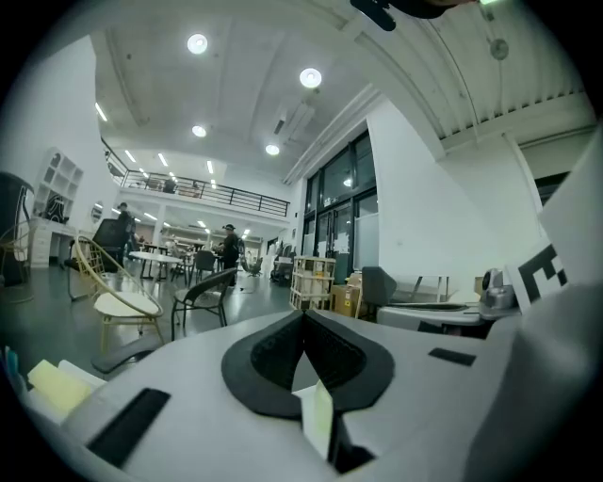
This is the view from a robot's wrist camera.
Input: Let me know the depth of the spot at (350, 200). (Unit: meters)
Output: 3.365m
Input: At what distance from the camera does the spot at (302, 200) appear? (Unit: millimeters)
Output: 5619mm
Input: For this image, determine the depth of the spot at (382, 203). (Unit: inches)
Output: 90.7in
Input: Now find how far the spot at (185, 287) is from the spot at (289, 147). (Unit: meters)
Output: 5.553m
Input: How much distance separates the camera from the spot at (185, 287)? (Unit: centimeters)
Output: 220.5cm
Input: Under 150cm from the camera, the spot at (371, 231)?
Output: no
